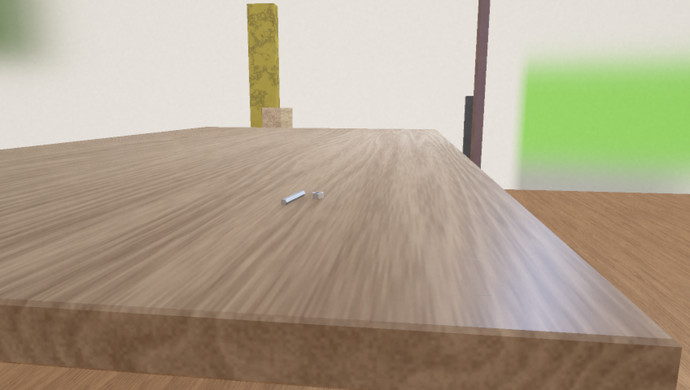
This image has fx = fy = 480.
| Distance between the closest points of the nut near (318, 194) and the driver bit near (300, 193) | 0.8 cm |
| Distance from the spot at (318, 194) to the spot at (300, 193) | 1.7 cm |
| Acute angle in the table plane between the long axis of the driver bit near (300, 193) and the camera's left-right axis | 74° |
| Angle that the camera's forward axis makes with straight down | 79° |
